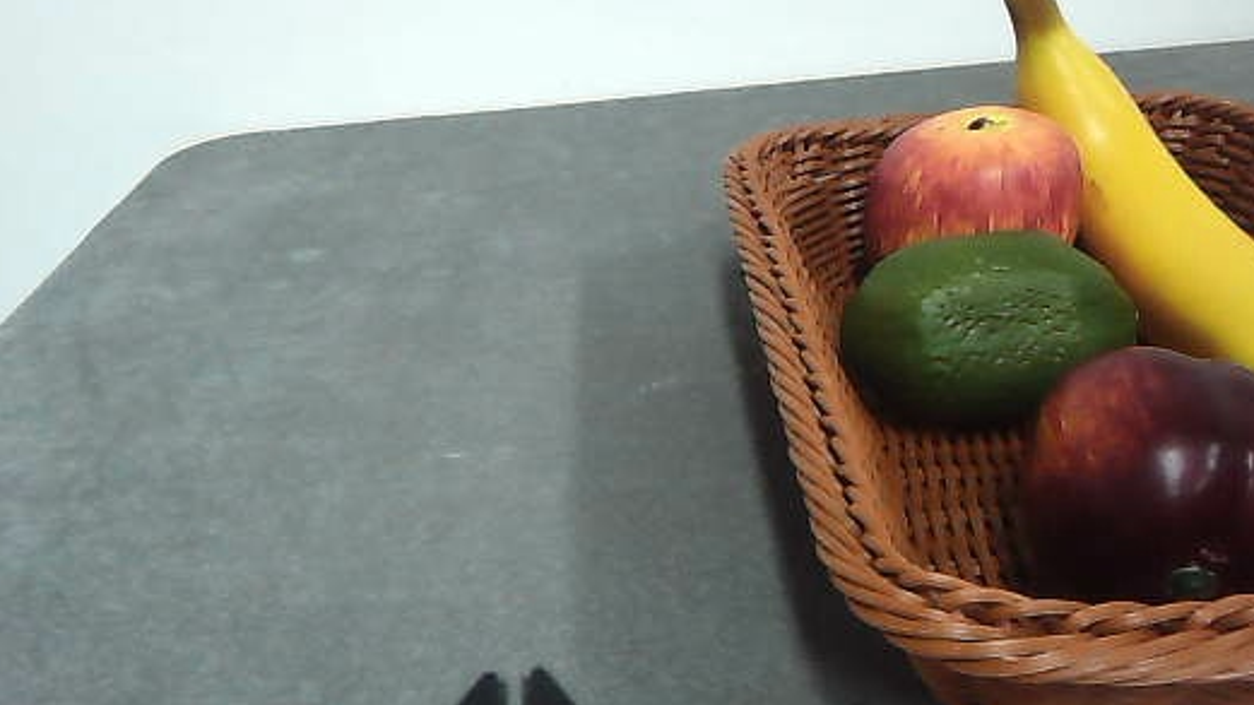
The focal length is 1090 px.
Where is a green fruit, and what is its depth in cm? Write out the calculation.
Position in the image: (966, 326)
Endpoints: (989, 234), (989, 424)
Apparent size = 424 - 234 = 190 px
True size ≈ 5.6 cm
Depth = focal length · true size / apparent size = 1090 · 5.6 / 190 = 32.1 cm
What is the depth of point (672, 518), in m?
0.331
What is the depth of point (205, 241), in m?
0.572
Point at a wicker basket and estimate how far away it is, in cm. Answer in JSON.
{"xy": [1040, 674], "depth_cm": 19.6}
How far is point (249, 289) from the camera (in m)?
0.507
